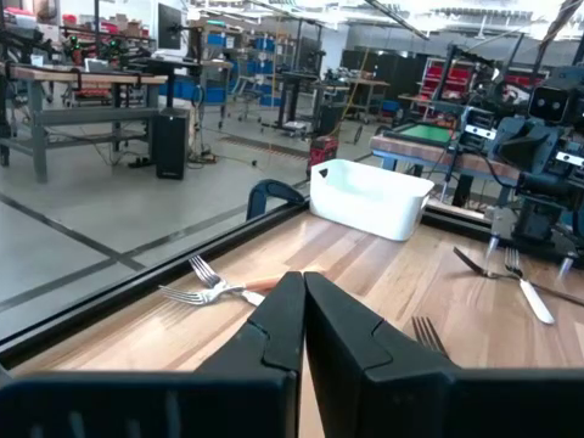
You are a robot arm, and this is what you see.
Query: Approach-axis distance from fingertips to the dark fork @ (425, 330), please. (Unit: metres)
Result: About 0.261 m along the axis.
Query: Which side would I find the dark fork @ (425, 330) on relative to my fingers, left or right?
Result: From what I can see, right.
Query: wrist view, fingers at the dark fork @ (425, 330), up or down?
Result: Nudge it down.
